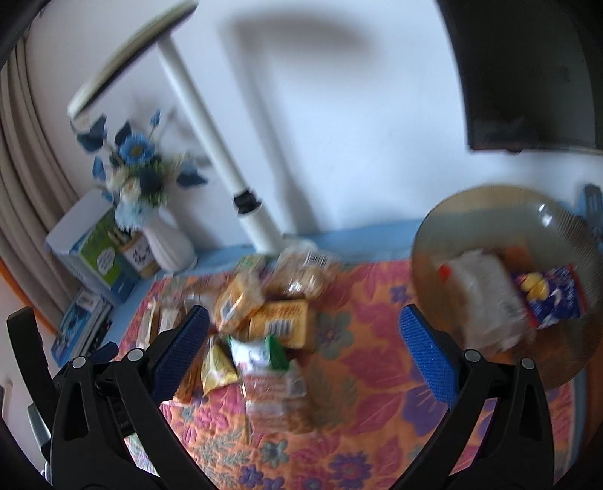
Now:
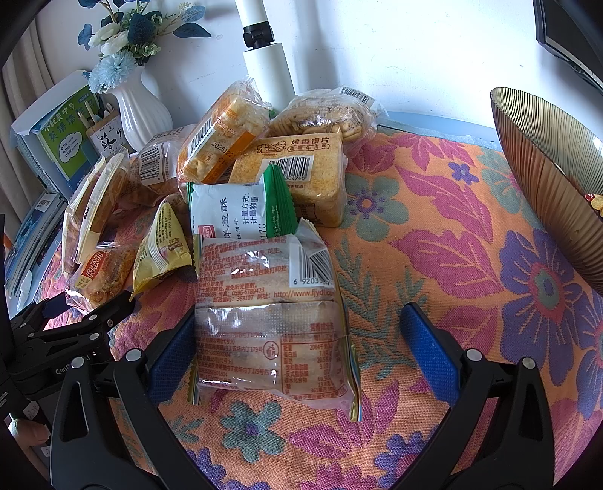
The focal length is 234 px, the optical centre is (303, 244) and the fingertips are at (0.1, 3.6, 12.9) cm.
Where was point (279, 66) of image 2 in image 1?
[265, 224]
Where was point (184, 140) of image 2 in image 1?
[214, 299]
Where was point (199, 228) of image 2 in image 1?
[239, 364]
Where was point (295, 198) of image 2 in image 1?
[286, 348]
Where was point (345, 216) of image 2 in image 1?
[316, 346]
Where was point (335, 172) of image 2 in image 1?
[304, 330]
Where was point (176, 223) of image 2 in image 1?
[225, 358]
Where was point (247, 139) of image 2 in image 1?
[254, 309]
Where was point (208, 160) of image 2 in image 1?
[235, 322]
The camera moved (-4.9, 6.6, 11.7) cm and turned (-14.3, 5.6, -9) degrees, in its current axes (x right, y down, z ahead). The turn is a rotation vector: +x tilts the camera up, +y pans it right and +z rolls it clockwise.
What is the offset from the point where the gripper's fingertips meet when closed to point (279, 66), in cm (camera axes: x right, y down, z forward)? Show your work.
Same point in image 1: (265, 224)
Lens distortion: too large to triangulate
Estimated depth ≈ 19.7 cm
Right of the camera ≈ -2.6 cm
Down from the camera ≈ -19.1 cm
Offset = (right, down, depth) - fingertips = (-2.6, -19.1, 19.7) - (0.1, 3.6, 12.9) = (-2.7, -22.7, 6.8) cm
If I closed now, would that point be between the fingertips? no
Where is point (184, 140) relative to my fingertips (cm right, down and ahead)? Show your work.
Same point in image 1: (214, 299)
Lens distortion: too large to triangulate
Estimated depth ≈ 18.4 cm
Right of the camera ≈ -11.2 cm
Down from the camera ≈ -9.8 cm
Offset = (right, down, depth) - fingertips = (-11.2, -9.8, 18.4) - (0.1, 3.6, 12.9) = (-11.3, -13.4, 5.5) cm
If I closed now, would that point be between the fingertips? no
